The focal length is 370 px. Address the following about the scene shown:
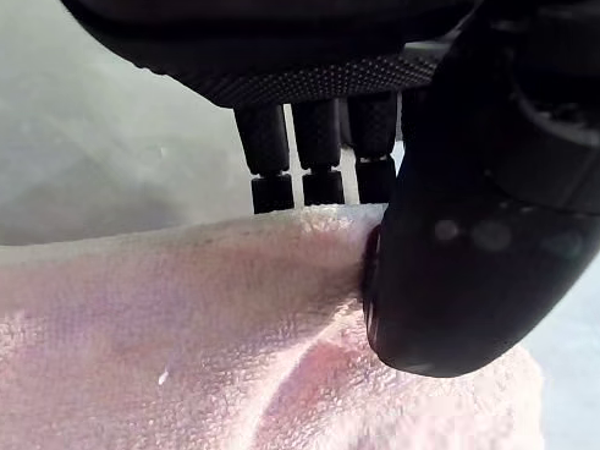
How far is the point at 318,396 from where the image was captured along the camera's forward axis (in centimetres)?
10.3

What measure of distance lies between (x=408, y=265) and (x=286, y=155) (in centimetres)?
7.1

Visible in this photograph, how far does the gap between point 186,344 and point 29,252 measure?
0.195ft

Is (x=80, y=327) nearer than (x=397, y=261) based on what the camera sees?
No

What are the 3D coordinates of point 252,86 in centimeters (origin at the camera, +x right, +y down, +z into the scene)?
(-1.0, -2.9, 7.7)

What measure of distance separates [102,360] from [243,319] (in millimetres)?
43

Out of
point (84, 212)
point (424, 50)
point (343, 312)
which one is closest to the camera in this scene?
point (424, 50)

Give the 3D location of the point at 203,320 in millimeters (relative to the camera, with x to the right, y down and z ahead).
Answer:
(-24, 24, 97)

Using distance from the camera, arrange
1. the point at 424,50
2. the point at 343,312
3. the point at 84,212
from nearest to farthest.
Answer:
1. the point at 424,50
2. the point at 343,312
3. the point at 84,212

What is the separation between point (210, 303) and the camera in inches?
3.78

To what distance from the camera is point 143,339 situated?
0.103 meters

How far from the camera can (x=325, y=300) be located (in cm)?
9.0

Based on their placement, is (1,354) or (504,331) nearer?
(504,331)

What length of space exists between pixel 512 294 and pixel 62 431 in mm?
122

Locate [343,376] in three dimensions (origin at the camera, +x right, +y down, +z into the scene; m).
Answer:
(0.013, 0.042, 0.103)

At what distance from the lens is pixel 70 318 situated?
0.109 m

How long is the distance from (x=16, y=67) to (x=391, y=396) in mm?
239

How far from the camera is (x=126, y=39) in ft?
0.183

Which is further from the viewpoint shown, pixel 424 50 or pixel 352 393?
pixel 352 393

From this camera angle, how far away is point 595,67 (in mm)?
39

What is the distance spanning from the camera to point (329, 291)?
0.089 m

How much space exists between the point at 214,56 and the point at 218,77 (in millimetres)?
15

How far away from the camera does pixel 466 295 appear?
0.202 ft
